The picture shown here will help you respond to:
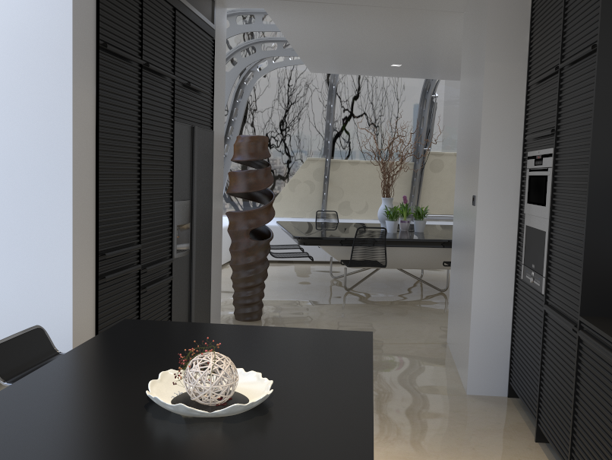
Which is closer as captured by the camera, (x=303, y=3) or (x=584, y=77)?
(x=584, y=77)

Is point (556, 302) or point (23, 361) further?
point (556, 302)

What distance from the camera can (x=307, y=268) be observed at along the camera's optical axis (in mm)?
10631

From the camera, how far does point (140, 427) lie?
62.7 inches

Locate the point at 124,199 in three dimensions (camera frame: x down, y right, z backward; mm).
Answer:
(-171, -1027, -3820)

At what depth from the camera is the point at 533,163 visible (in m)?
4.09

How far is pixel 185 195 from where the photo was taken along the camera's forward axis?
4936 mm

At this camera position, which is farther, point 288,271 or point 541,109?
point 288,271

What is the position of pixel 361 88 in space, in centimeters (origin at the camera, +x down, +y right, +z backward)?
(-227, 90, -1086)

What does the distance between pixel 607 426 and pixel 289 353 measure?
1.39m

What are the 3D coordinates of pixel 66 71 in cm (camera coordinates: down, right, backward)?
(-74, -112, -316)

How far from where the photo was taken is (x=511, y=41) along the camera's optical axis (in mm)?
4389

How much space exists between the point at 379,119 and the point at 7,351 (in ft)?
30.6

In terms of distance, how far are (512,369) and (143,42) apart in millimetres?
3147

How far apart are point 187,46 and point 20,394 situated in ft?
11.6

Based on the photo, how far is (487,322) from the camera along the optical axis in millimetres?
4545

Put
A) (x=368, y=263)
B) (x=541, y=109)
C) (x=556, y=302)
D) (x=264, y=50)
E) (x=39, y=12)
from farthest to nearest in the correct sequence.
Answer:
(x=264, y=50)
(x=368, y=263)
(x=541, y=109)
(x=556, y=302)
(x=39, y=12)

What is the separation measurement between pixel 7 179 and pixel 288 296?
16.7ft

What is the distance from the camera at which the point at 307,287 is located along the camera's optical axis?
8765 mm

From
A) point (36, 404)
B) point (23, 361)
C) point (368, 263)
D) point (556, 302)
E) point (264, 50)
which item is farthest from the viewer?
point (264, 50)

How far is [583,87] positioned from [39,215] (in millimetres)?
2674

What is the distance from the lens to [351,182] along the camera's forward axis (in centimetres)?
1140

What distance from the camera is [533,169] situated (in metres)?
4.11
